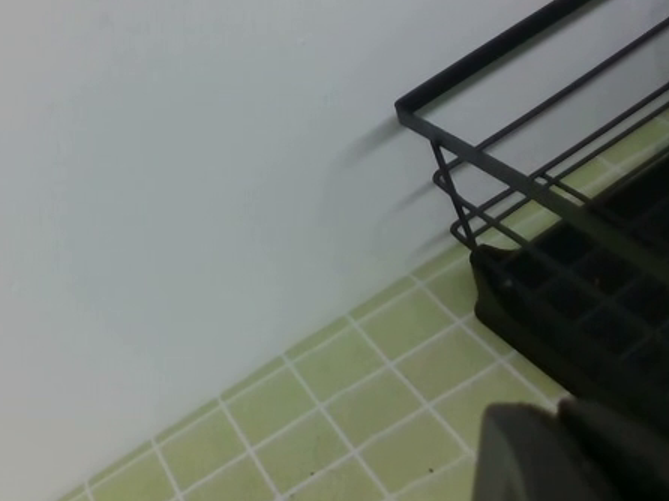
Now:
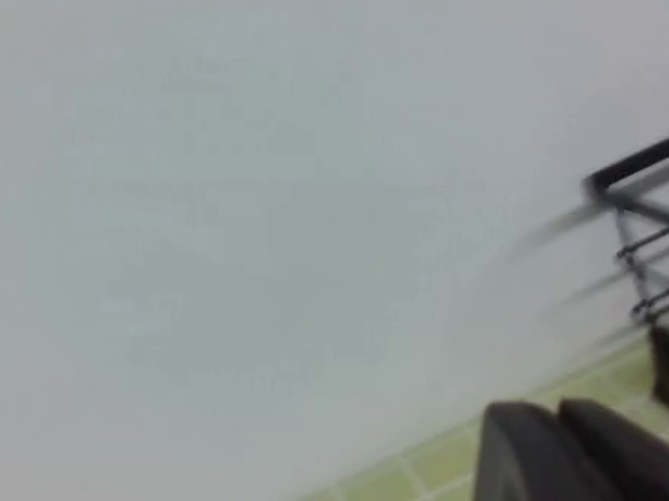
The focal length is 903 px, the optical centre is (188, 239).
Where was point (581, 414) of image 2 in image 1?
on the gripper
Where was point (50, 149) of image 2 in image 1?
out of view
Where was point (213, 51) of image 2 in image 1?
out of view
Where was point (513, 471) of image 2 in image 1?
on the gripper
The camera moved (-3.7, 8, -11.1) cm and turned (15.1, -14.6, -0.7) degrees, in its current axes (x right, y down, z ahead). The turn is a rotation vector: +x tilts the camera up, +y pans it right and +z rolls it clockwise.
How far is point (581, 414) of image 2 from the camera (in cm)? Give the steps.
Same point in image 1: it moves with the camera, so can't triangulate
Depth ≈ 10.5 cm
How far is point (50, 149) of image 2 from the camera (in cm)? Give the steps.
Same point in image 1: out of view, so can't triangulate
Depth ≈ 45.9 cm
